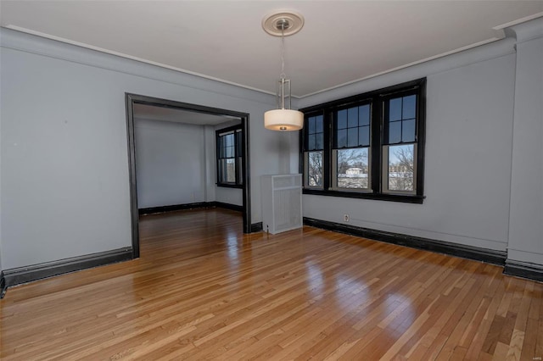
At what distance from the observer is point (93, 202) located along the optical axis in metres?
3.24

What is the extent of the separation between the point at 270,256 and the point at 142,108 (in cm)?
446

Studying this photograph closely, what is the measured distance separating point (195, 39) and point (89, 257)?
2945mm

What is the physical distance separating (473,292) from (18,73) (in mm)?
5216

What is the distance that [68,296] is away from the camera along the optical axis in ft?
8.29

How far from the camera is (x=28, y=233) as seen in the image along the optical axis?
2.85m

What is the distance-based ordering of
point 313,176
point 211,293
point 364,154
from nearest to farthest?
point 211,293 < point 364,154 < point 313,176

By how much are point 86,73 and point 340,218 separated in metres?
4.45

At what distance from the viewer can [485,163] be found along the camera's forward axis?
3.19 metres

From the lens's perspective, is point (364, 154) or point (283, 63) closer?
point (283, 63)

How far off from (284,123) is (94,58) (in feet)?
8.72

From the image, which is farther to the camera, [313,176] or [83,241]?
[313,176]

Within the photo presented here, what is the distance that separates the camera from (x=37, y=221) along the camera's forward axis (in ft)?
9.48

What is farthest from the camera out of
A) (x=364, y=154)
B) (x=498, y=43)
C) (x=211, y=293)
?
(x=364, y=154)

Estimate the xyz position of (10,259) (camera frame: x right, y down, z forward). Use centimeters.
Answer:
(-282, 86, 275)

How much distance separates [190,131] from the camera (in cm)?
775

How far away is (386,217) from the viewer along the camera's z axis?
417 cm

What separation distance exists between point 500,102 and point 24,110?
5474mm

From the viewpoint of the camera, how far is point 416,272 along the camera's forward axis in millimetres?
2961

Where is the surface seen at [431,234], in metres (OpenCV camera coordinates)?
(2.30, 0.78, 3.67)

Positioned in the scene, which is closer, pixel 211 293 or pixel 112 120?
pixel 211 293

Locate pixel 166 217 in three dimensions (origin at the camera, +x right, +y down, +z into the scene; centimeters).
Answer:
(-268, 94, 651)

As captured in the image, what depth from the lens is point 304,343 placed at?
1.81 metres
